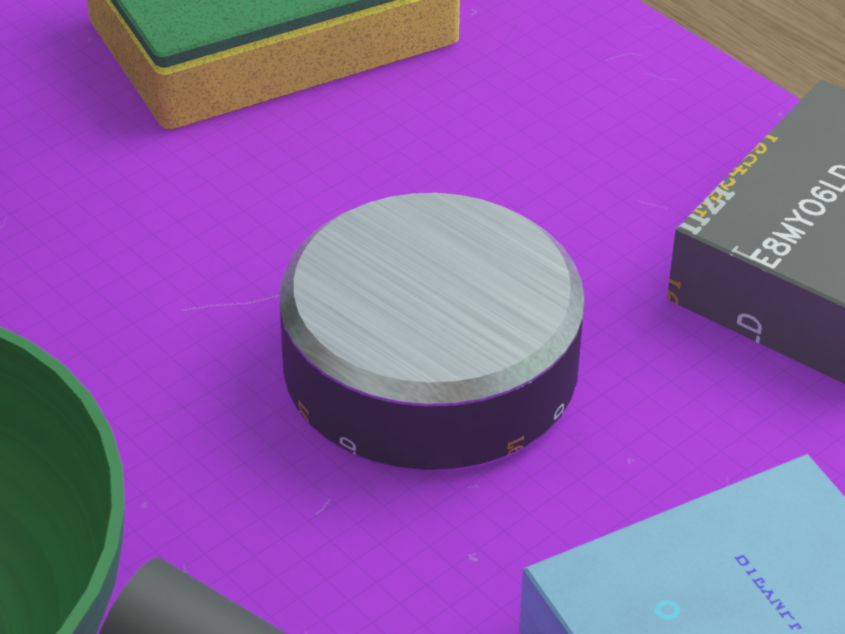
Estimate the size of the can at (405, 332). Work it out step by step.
Real span ≈ 8.2 cm
Edge pixels: (280, 332), (581, 332)
Apparent span = 581 - 280 = 301 px
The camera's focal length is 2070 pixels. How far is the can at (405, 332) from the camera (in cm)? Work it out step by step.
Distance = focal length * real span / apparent span = 2070 * 8.2 / 301 = 56.4 cm
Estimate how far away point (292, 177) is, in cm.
66.2
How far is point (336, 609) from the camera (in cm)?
53.7
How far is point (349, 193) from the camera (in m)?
0.656
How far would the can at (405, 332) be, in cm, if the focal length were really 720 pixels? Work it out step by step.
Distance = focal length * real span / apparent span = 720 * 8.2 / 301 = 19.6 cm
